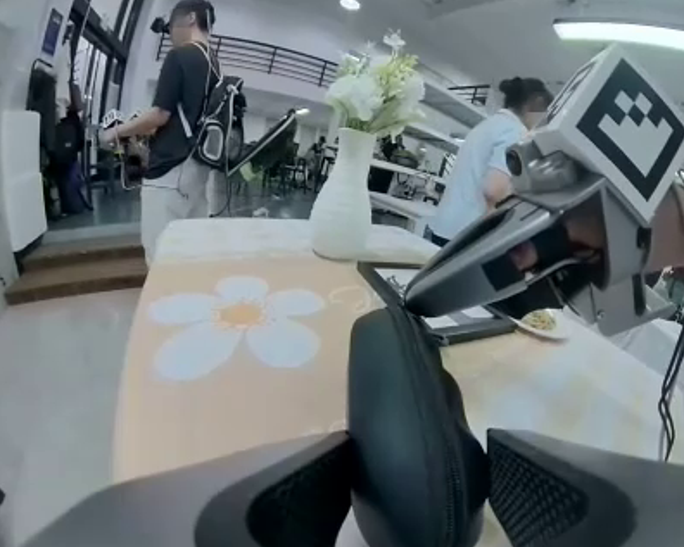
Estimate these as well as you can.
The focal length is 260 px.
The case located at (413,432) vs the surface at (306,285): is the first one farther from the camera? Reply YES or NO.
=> NO.
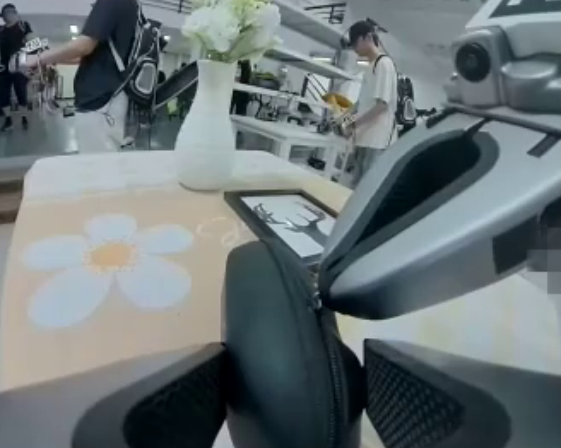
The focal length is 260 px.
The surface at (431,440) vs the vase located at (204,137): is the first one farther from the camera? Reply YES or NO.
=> NO.
